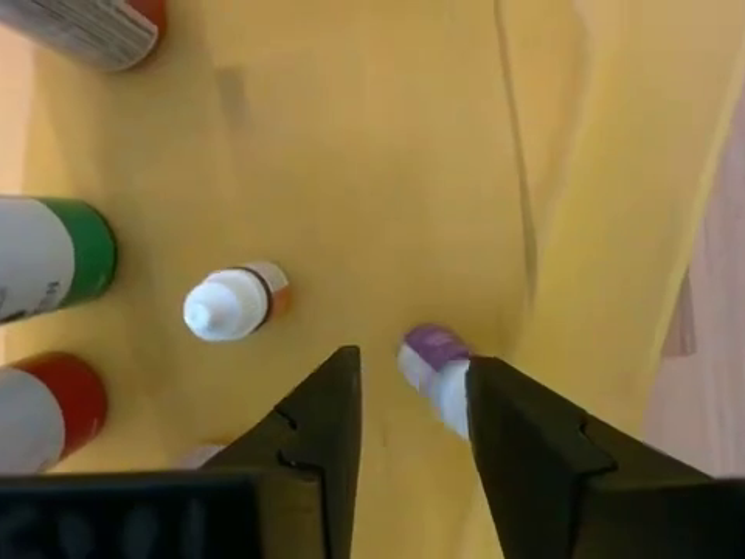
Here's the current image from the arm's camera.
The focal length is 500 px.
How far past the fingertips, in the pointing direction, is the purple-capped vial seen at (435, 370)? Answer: 30 mm
